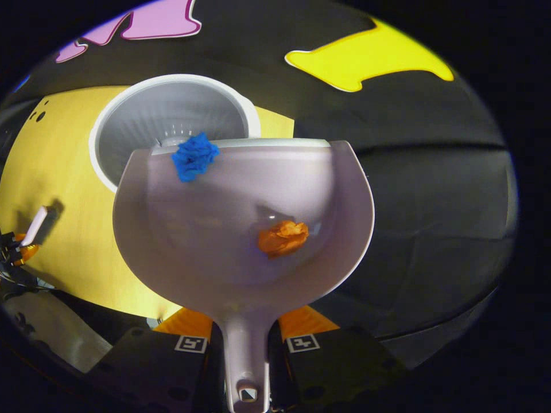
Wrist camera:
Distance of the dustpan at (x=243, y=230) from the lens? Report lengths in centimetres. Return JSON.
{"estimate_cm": 15.3}
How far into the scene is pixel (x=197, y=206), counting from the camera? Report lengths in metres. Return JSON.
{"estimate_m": 0.153}
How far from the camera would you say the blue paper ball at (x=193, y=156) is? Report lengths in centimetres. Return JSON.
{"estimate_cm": 14.5}
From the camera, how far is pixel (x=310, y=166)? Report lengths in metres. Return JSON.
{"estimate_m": 0.165}
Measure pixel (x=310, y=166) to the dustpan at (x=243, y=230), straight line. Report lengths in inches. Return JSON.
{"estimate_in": 3.5}
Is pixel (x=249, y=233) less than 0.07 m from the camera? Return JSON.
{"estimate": false}
